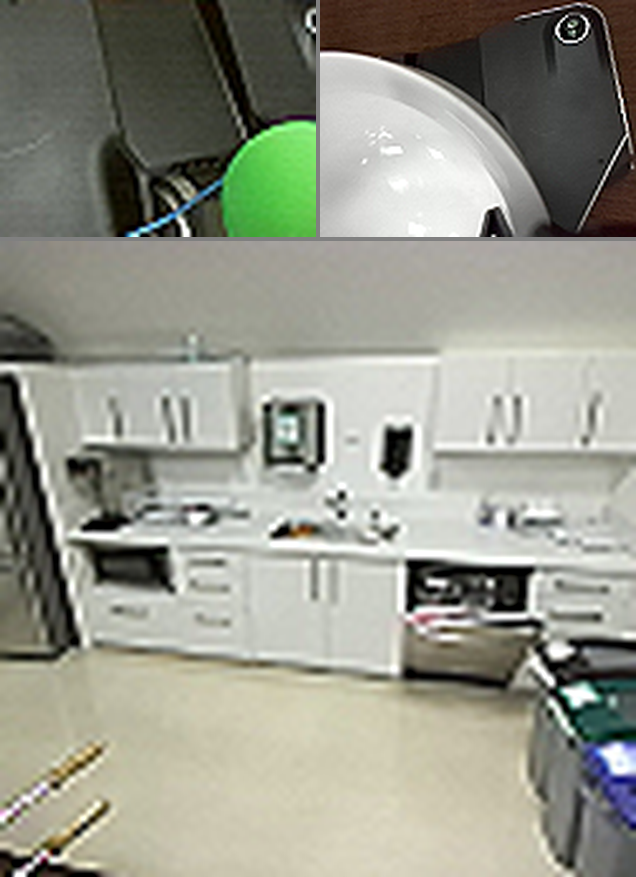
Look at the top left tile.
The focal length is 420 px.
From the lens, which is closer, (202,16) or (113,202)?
(113,202)

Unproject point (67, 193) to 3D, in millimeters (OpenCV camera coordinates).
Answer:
(-90, 73, 427)

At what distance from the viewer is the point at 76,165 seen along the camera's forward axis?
1.434 feet

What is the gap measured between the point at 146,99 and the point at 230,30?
0.16 m

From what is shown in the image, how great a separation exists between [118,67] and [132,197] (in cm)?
18.0

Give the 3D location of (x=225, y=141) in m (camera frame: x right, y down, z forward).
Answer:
(0.089, 0.030, 0.559)

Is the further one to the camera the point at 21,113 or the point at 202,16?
the point at 202,16

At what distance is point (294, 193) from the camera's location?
0.15 metres

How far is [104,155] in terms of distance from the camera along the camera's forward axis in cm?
44.7

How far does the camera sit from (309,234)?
137 millimetres

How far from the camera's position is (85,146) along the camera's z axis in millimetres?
445

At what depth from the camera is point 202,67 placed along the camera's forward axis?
0.59m

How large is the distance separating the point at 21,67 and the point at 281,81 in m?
0.35

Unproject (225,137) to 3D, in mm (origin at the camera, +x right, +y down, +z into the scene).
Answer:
(90, 24, 562)

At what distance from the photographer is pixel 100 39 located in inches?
19.19

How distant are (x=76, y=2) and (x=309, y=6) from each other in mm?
379

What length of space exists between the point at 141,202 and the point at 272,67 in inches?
11.88

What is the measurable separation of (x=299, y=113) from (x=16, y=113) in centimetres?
37.7

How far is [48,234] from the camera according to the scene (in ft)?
1.35

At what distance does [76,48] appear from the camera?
1.552 ft
